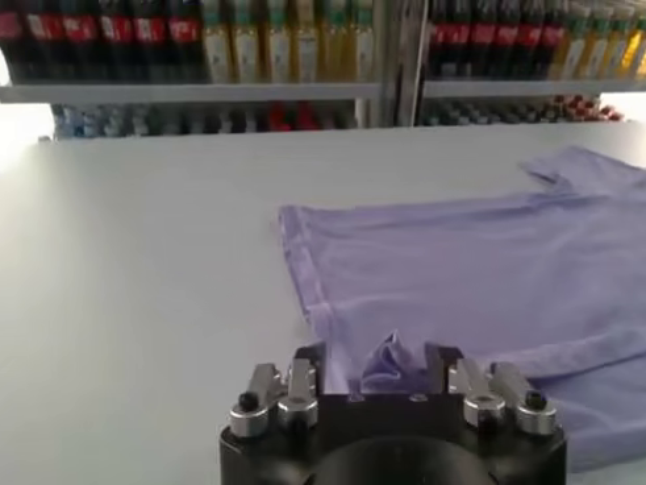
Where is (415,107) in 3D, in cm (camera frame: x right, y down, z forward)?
(23.3, -33.8, 108.1)

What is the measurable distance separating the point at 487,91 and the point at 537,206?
83.9 centimetres

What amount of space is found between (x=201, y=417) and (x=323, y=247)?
0.636ft

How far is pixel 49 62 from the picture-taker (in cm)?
101.3

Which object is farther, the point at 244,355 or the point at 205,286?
the point at 205,286

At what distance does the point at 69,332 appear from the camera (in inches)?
12.74

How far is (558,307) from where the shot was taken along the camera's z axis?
345 millimetres

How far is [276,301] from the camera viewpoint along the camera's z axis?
356mm

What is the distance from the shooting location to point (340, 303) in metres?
0.348

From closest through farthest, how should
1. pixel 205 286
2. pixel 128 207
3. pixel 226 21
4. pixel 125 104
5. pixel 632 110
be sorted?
pixel 205 286 → pixel 128 207 → pixel 226 21 → pixel 125 104 → pixel 632 110

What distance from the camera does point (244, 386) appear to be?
28.8 centimetres

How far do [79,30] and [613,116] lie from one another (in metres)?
1.514

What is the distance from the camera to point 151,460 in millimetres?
247

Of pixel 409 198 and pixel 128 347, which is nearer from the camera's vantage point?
pixel 128 347

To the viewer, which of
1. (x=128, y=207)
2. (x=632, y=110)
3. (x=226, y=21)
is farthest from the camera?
(x=632, y=110)

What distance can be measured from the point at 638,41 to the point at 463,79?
1.785 ft

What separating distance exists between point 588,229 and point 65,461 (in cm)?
48.8

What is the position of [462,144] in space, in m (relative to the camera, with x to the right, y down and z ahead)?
(0.208, -0.146, 0.636)

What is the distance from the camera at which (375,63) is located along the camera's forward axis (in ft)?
3.647

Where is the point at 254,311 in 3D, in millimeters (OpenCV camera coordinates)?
(-53, 54, 346)

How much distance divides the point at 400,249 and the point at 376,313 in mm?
94

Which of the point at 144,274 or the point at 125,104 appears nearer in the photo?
the point at 144,274

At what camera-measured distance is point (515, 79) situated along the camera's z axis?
120.8 cm
